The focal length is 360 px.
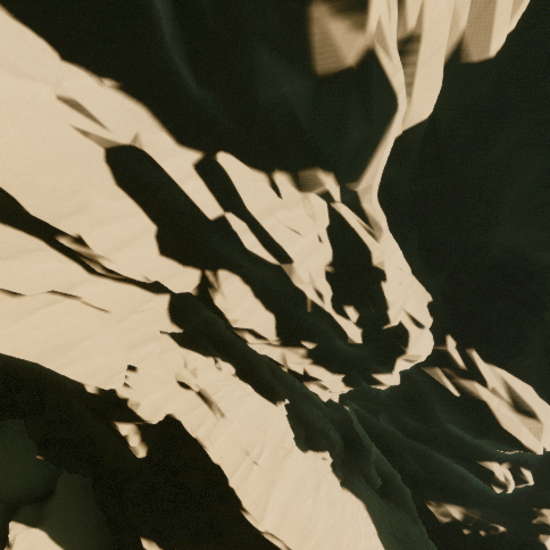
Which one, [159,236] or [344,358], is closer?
[159,236]

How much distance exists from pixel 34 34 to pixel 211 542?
54.5ft

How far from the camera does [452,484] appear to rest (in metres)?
21.6

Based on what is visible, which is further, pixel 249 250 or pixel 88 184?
pixel 249 250

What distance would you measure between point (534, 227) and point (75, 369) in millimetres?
18576

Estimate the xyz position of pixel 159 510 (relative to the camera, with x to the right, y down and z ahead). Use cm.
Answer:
(-455, 936, 1386)

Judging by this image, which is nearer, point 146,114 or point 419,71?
point 146,114

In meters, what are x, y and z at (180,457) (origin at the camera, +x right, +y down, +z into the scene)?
(-3.43, 6.66, 12.87)

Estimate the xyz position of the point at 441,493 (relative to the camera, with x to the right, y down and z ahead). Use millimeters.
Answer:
(10251, 13498, 20553)

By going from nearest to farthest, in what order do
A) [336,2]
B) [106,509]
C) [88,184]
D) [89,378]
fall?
[336,2], [89,378], [88,184], [106,509]

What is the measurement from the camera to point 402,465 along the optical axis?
23768mm

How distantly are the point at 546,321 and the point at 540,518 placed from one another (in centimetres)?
1103

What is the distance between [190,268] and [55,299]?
378 cm

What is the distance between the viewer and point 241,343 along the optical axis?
15.6 m

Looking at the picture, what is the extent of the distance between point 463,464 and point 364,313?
12383 mm

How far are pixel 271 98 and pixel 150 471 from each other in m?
13.4

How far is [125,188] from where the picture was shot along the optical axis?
1032cm

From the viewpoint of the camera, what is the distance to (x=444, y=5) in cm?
913

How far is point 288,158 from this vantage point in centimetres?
1086

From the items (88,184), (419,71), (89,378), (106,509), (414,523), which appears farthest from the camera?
(414,523)

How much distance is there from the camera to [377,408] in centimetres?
2124

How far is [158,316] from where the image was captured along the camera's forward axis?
11.9 metres

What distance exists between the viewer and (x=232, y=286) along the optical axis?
1190cm
